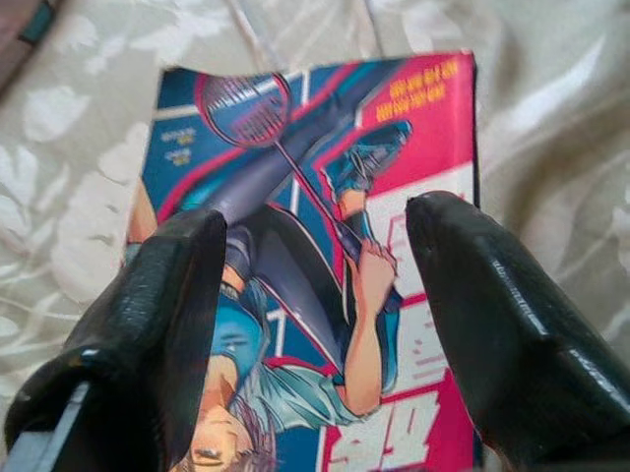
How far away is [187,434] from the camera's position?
72 millimetres

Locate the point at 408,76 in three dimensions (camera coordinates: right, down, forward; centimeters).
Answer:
(4.3, -7.0, 17.5)

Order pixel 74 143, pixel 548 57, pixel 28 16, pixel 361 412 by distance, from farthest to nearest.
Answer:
pixel 28 16
pixel 74 143
pixel 548 57
pixel 361 412

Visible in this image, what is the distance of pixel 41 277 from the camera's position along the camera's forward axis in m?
0.203

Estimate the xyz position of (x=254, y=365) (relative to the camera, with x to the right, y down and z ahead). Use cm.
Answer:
(-2.2, 5.1, 15.3)

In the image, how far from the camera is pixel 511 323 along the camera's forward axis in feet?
0.196

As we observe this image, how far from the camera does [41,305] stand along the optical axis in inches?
7.73

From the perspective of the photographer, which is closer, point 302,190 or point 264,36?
point 302,190

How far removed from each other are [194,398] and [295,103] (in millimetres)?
148

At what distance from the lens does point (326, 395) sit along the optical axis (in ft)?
0.470

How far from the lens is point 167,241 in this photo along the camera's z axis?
0.239 feet

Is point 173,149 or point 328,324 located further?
point 173,149

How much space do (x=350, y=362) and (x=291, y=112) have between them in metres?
0.116

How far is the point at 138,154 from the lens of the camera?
215mm

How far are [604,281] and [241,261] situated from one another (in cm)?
13.5

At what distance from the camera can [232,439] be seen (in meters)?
0.147
